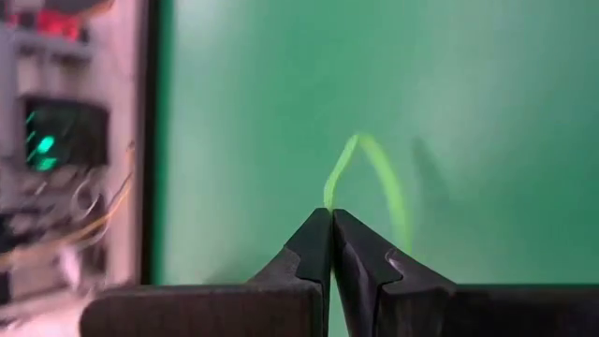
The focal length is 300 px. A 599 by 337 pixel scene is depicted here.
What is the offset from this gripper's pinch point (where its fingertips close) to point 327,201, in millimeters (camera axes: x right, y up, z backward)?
(7, -1, -98)

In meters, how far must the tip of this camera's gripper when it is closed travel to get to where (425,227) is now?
0.09

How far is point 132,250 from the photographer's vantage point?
344mm

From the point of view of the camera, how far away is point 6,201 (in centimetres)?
207.5

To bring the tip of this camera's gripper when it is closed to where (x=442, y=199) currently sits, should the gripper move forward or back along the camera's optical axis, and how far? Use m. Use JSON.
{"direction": "forward", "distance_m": 0.054}

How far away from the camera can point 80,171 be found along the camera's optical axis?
7.974 ft

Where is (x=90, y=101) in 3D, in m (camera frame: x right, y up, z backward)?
(-1.631, 0.538, -2.308)

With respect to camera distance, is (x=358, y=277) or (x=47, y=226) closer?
(x=358, y=277)

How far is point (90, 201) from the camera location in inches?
98.04

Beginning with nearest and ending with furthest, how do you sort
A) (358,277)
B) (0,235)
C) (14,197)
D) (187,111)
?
(358,277)
(187,111)
(14,197)
(0,235)

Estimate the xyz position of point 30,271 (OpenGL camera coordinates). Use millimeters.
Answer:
(-2299, -848, -2538)

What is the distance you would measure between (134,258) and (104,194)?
248.0 centimetres

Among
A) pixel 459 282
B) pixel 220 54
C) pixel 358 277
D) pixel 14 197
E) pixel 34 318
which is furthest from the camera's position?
pixel 34 318

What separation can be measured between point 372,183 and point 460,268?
6.6 centimetres

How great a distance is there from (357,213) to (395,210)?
2.5 cm

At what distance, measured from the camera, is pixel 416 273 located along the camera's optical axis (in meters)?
0.06

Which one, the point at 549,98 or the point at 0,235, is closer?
the point at 549,98

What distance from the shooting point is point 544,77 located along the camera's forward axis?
136 millimetres

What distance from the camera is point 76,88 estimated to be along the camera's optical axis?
2.61 meters

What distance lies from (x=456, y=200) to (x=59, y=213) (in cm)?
310.3

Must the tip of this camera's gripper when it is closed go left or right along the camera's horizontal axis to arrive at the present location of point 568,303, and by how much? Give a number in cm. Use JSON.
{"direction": "right", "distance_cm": 2.1}

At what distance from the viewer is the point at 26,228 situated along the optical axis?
232.5 cm

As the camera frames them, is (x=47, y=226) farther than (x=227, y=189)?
Yes

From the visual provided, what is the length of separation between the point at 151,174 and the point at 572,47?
35.9 centimetres

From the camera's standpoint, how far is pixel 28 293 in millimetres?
2549

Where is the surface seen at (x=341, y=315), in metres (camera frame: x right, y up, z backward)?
(0.026, -0.098, -0.204)

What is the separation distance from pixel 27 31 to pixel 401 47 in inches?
115.56
